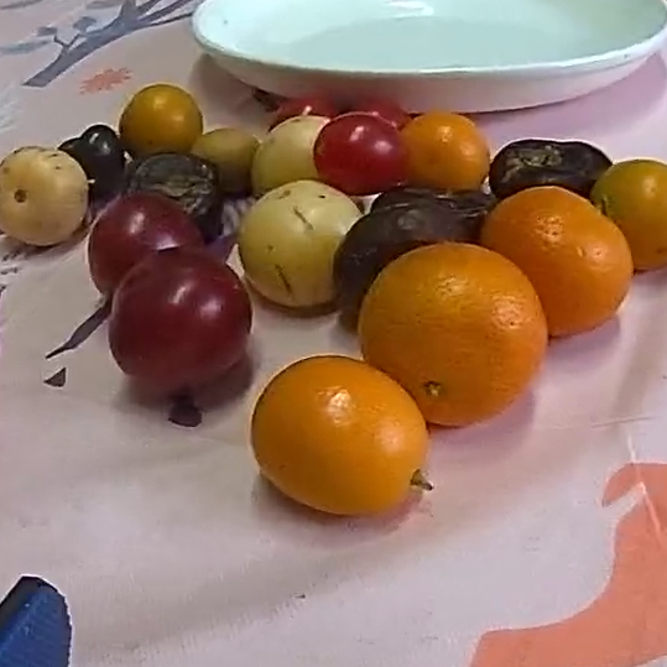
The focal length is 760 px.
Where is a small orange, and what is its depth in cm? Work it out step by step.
Pixel: (576, 258)
Opposite edges: (519, 192), (611, 317)
Apparent size = √((611 - 519)² + (317 - 192)²) = 155 px
Physical size ≈ 4.4 cm
Depth = focal length × physical size / apparent size = 760 × 4.4 / 155 = 21.6 cm
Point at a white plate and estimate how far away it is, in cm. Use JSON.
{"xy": [467, 29], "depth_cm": 41.2}
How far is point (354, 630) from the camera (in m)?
0.16
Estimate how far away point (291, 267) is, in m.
0.23
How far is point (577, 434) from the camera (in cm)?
19.3
